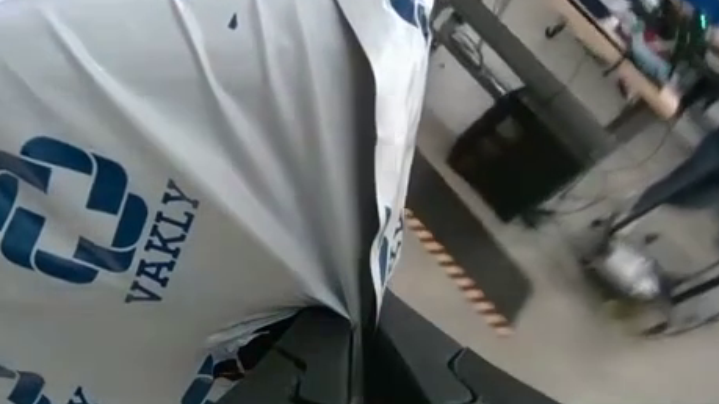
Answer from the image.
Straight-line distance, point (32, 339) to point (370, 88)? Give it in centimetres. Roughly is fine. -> 8 cm
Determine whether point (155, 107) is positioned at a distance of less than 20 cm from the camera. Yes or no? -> Yes
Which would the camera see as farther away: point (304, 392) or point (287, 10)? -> Point (287, 10)
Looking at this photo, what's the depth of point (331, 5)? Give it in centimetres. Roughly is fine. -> 9 cm
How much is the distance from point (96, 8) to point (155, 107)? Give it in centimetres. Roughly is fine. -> 2 cm
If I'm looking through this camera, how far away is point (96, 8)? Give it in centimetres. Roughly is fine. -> 9 cm
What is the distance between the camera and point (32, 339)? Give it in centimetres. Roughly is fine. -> 10 cm
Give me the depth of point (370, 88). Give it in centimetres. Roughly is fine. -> 9 cm
